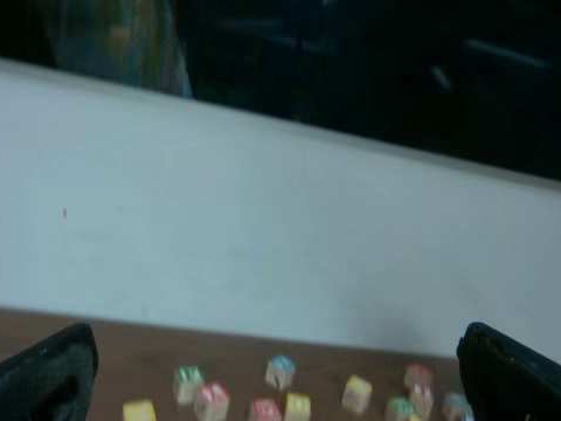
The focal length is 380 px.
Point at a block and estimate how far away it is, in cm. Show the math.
Position in the image: (281, 367)
Edge pixels: (266, 369), (293, 375)
Apparent size = sqrt((293 - 266)^2 + (375 - 369)^2) = 28 px
Real size ≈ 4.1 cm
Depth = focal length * real size / apparent size = 380 * 4.1 / 28 = 55.6 cm
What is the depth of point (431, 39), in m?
0.665
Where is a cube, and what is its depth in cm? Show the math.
Position in the image: (214, 398)
Edge pixels: (195, 401), (228, 401)
Apparent size = 228 - 195 = 33 px
Real size ≈ 3.9 cm
Depth = focal length * real size / apparent size = 380 * 3.9 / 33 = 44.9 cm
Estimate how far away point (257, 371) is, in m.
0.576
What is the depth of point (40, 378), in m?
0.077
